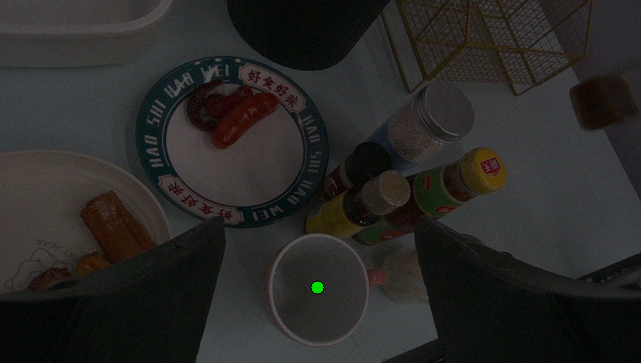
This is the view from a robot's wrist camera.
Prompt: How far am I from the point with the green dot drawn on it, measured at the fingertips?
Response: Roughly 7 in.

